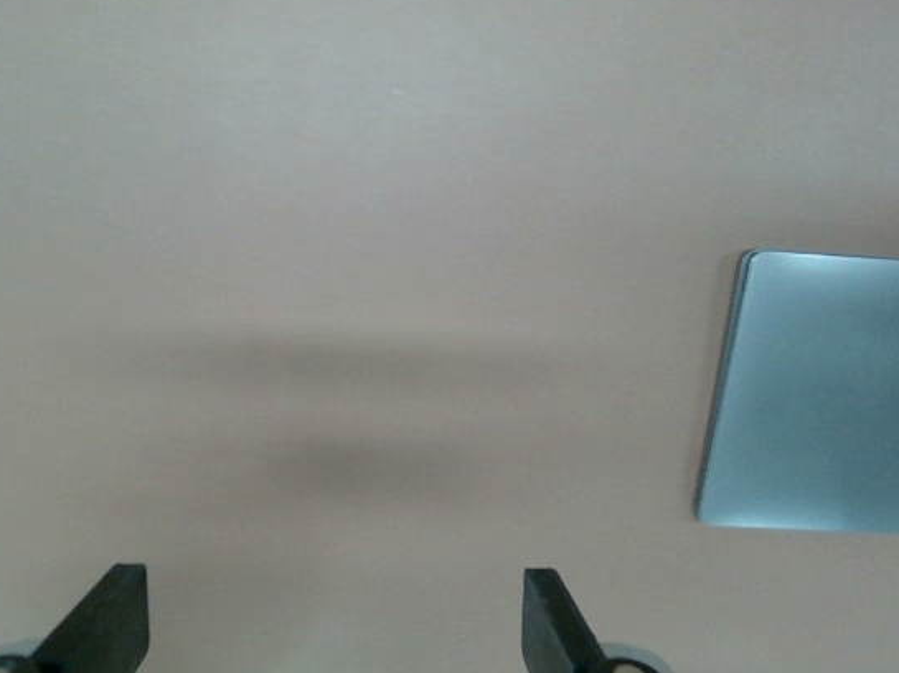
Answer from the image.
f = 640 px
gripper pushed 48 cm where it points... still short of the grey lid @ 810,390? -> no
Identify whether the grey lid @ 810,390 is left or right of the gripper in the image. -> Pretty sure it's right.
